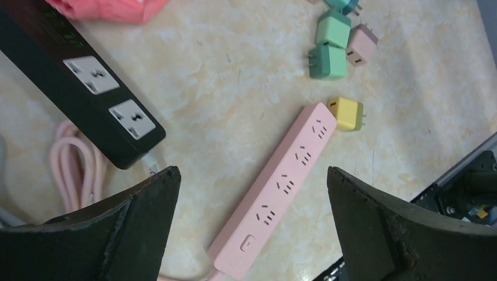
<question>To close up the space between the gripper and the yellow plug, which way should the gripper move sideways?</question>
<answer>right</answer>
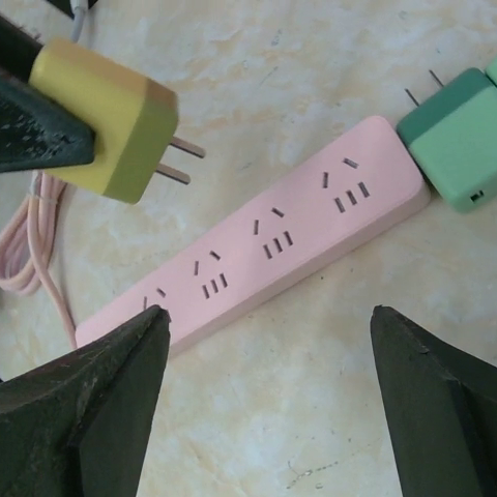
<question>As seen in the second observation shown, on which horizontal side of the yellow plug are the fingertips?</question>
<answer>right</answer>
